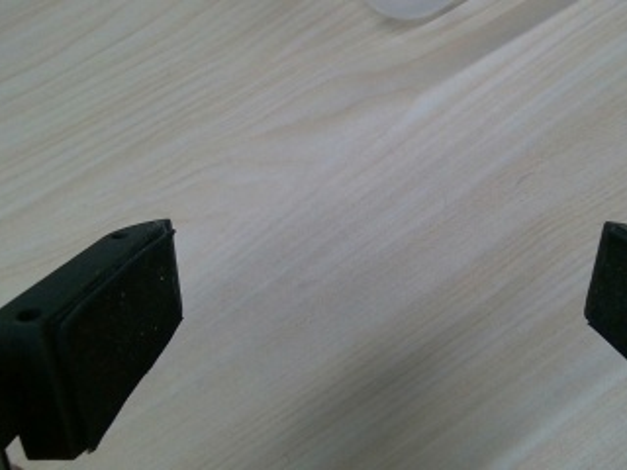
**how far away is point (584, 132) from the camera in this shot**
160 mm

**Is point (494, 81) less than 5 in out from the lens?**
no

